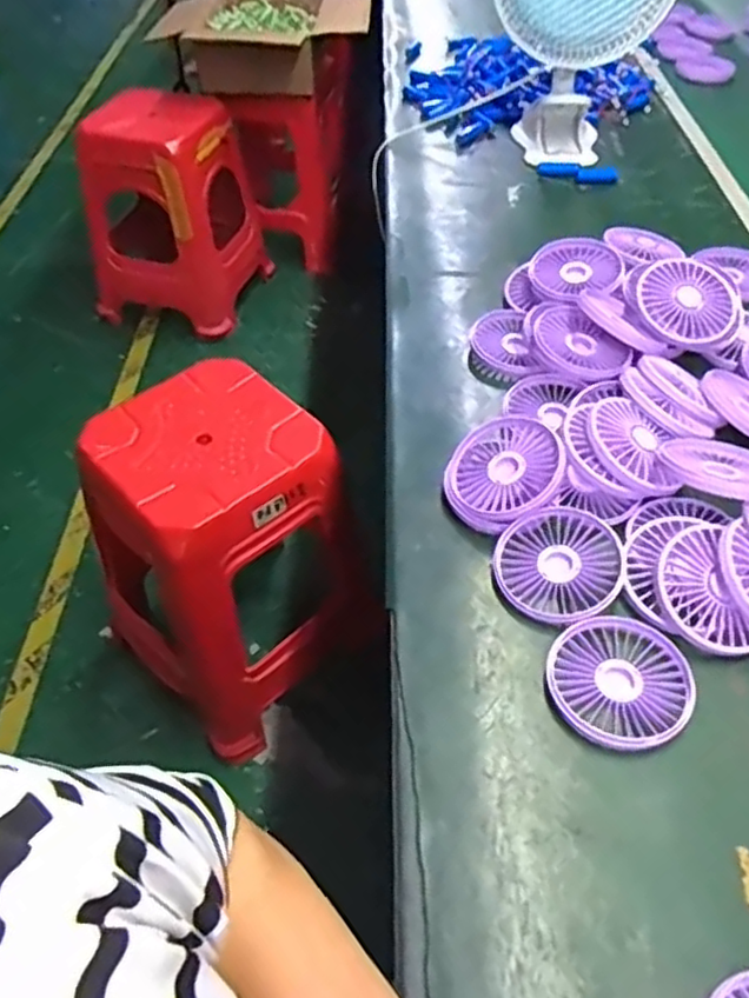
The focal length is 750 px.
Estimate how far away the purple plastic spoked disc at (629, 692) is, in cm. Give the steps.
Opposite edges: (545, 686), (696, 686)
Real size ≈ 9.6 cm
Size in pixels = 696 - 545 = 151 px
Distance = focal length × real size / size in pixels = 750 × 9.6 / 151 = 47.7 cm
